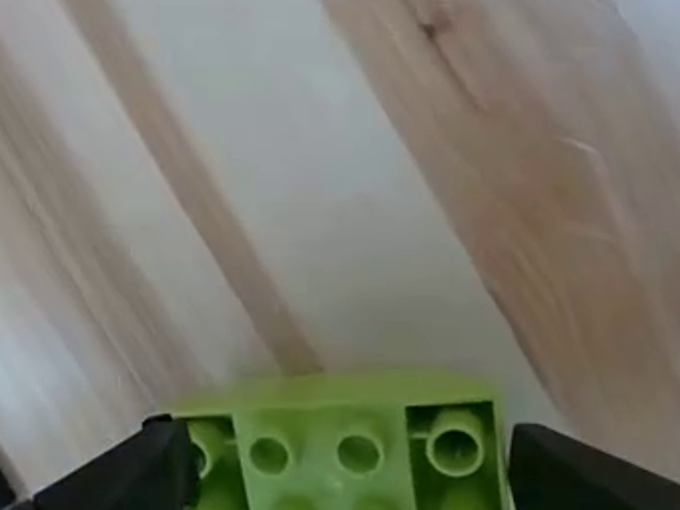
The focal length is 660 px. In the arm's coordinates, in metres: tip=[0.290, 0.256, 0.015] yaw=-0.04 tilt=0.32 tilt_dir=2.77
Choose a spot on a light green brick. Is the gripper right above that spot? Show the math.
Light green brick: pixel (344, 480)
Spot straight below the gripper: (352, 447)
Gap right in the image ≈ -0.001 m
Gap up in the image ≈ -0.006 m
Image right, in the arm's axes = (cos(yaw), sin(yaw)) = (cos(-0.04), sin(-0.04)) = (0.999, -0.040)
Image up, in the arm's axes = (-sin(yaw), cos(yaw)) = (0.040, 0.999)
Move = gap right × image right + gap up × image up = -0.001 × (0.999, -0.040) + (-0.006) × (0.040, 0.999) = (-0.001, -0.006) m
Goal = tip + move = (0.290, 0.256) + (-0.001, -0.006) = (0.289, 0.250) m
Length of the move = √((-0.001)² + (-0.006)²) = 0.006 m
Lined up (within 0.02 m)? 0.006 < 0.02, so yes
